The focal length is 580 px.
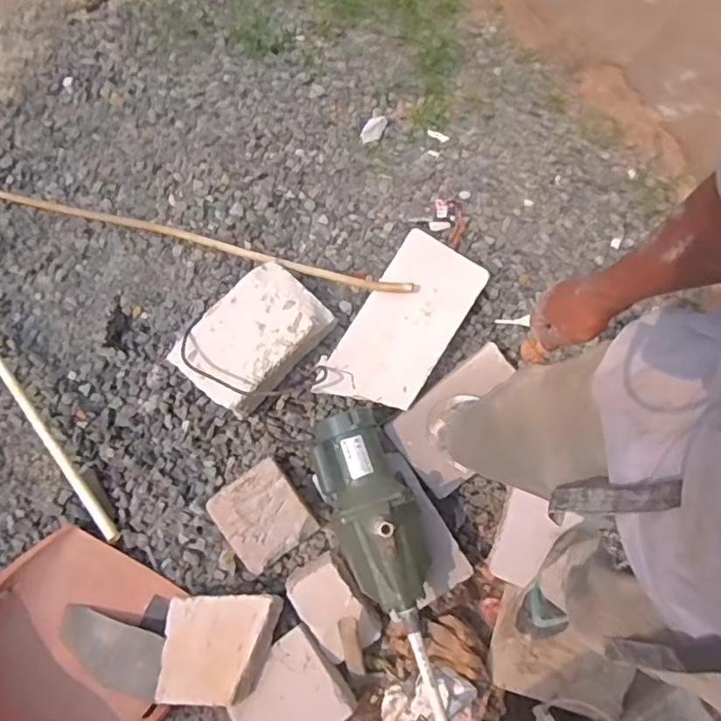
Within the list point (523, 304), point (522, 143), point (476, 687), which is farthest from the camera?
point (522, 143)

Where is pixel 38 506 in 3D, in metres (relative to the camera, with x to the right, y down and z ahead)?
(-0.691, 0.312, 1.235)

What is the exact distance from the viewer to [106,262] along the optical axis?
130.9 cm

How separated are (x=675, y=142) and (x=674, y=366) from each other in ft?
4.003

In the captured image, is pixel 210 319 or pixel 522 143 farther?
pixel 522 143

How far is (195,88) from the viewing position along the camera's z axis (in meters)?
1.517

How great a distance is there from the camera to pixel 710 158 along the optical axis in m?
1.404

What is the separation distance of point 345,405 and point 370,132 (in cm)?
71.3

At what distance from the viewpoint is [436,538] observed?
1.124 m

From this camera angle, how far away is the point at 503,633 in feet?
3.734

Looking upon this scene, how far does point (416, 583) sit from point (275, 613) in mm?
305

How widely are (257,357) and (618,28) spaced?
1360mm

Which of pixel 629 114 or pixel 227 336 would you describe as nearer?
pixel 227 336

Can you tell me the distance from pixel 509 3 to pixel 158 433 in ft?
4.795

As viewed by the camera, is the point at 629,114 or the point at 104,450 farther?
the point at 629,114

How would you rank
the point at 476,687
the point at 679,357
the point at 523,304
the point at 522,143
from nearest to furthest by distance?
the point at 679,357 < the point at 476,687 < the point at 523,304 < the point at 522,143

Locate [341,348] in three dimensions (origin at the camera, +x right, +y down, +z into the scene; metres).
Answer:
(-0.039, -0.024, 1.187)

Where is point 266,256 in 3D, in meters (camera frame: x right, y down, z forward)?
(-0.207, -0.228, 1.268)

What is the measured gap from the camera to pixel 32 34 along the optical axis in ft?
5.118

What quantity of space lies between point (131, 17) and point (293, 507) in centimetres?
135.8

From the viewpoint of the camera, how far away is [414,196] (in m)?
1.351

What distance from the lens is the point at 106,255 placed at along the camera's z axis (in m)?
1.313

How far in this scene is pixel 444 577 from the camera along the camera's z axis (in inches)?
44.59
